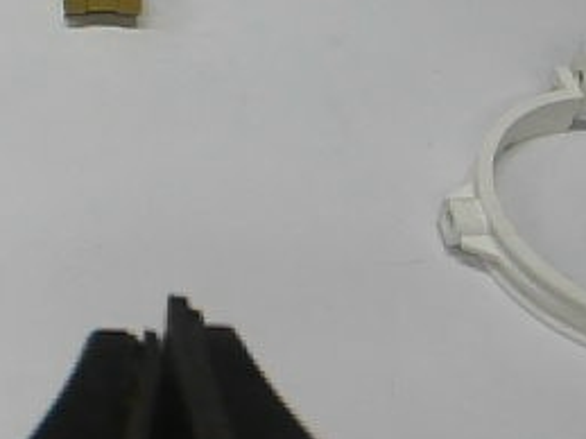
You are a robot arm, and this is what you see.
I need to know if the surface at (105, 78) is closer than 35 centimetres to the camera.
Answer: no
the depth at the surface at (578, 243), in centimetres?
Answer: 44.6
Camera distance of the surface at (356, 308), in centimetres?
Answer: 40.7
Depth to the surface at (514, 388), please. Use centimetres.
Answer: 39.7
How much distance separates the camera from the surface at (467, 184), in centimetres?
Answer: 44.2
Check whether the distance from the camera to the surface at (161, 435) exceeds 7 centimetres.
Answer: yes
